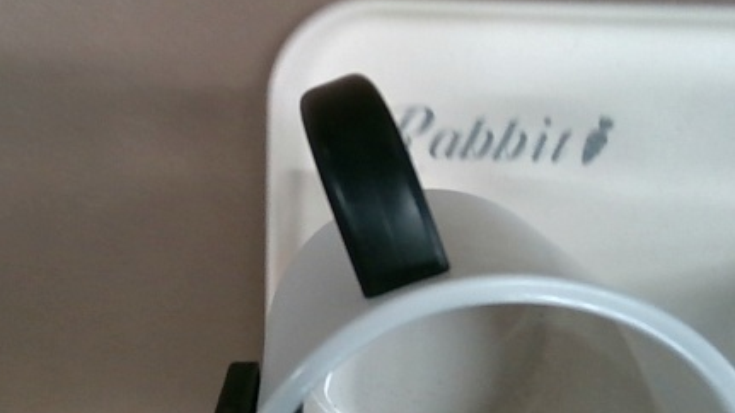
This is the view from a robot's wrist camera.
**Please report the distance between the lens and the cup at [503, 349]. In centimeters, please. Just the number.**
18.3

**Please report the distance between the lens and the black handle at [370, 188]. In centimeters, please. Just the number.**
10.4

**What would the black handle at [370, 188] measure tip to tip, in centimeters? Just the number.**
3.5

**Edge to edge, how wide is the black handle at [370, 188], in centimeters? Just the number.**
1.4

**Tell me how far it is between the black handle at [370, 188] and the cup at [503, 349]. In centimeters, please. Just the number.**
10.1

